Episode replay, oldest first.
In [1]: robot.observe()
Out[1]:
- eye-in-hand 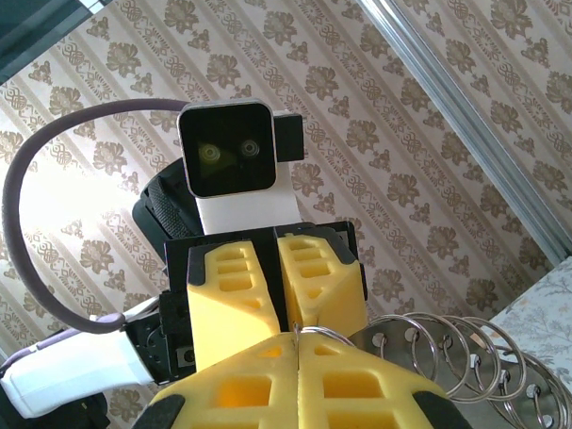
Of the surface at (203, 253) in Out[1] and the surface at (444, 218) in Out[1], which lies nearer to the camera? The surface at (203, 253) in Out[1]
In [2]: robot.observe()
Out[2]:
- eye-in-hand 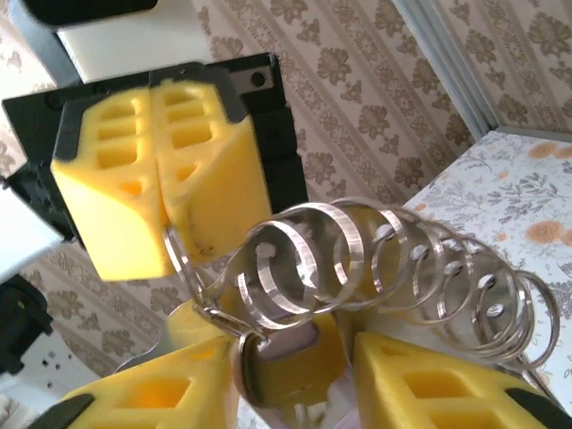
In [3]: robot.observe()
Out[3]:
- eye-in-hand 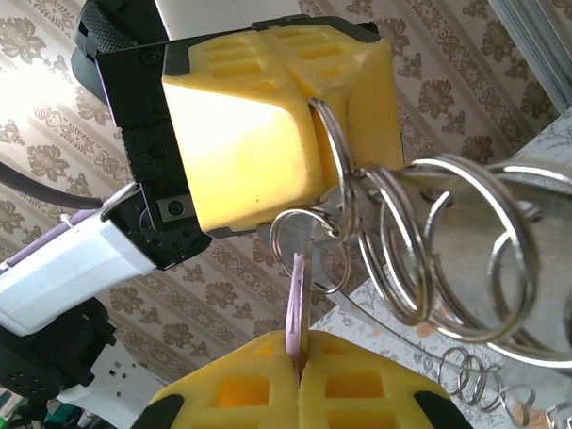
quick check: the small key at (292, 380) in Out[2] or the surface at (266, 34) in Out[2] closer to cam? The small key at (292, 380) in Out[2]
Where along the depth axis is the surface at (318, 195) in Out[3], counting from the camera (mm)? 62 mm
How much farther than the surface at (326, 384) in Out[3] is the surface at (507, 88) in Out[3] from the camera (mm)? 580 mm
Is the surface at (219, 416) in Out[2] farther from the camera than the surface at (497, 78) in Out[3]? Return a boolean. False
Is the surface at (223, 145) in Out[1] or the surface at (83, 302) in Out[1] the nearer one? The surface at (223, 145) in Out[1]
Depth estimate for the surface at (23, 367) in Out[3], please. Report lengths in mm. 336 mm
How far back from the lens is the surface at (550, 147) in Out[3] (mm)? 576 mm
